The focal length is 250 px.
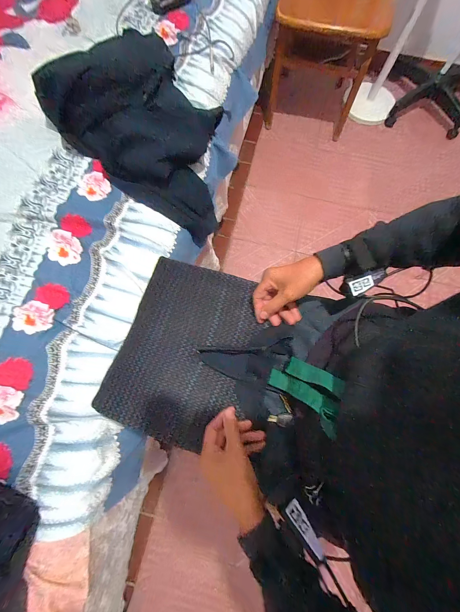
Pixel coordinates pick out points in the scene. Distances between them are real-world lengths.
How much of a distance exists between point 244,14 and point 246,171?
1.690 feet

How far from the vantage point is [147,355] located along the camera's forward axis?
17.20 inches

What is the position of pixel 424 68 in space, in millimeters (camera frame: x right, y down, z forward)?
(971, -1184, 1225)

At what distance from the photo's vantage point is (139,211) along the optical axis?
2.025 ft

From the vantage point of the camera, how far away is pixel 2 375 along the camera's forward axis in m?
0.48

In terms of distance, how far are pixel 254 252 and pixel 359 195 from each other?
24.79 inches

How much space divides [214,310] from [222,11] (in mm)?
990

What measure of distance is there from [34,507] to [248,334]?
49.8cm

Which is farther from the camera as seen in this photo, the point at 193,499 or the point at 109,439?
the point at 193,499

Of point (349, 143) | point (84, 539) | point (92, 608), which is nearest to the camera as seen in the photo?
point (84, 539)

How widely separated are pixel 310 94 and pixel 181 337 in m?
1.52

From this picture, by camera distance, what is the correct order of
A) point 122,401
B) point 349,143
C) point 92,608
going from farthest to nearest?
1. point 349,143
2. point 92,608
3. point 122,401

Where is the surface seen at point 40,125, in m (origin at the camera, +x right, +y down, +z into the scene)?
(-0.488, -0.468, 0.634)

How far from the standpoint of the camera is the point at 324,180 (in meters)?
1.26

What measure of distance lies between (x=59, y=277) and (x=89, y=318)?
0.13 m

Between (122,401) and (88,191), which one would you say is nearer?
(122,401)

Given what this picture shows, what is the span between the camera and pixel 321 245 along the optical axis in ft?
3.79

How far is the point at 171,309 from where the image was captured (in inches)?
18.24

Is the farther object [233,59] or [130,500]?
[233,59]

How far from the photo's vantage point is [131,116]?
59.0 cm

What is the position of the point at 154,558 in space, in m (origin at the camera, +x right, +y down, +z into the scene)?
(-0.252, 0.847, 0.823)

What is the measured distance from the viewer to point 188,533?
83.0 centimetres

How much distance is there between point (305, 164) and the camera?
4.158 ft
